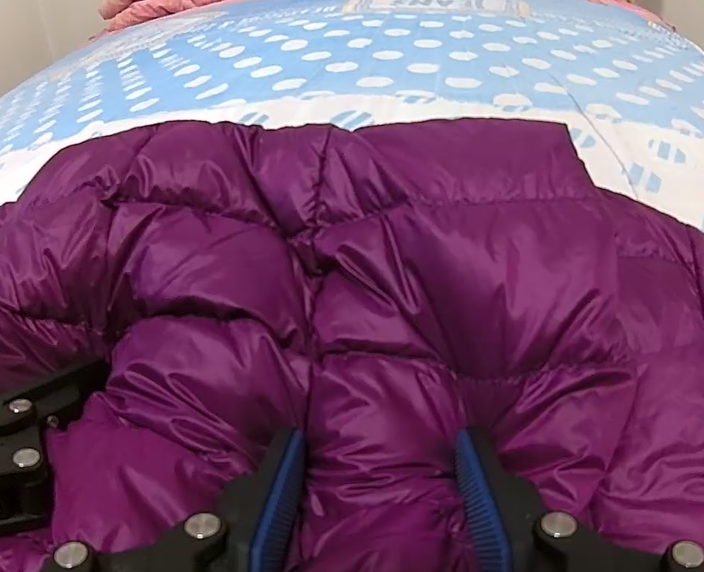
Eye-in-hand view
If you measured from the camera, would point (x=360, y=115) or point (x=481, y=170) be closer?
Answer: For point (x=360, y=115) versus point (x=481, y=170), closer to the camera is point (x=481, y=170).
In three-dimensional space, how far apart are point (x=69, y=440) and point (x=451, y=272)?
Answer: Between point (x=69, y=440) and point (x=451, y=272), the distance is 0.120 m.
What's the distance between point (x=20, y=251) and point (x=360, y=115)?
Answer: The distance from point (x=20, y=251) to point (x=360, y=115) is 0.217 m.
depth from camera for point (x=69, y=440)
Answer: Relative to the camera, point (x=69, y=440) sits at a depth of 0.106 m.
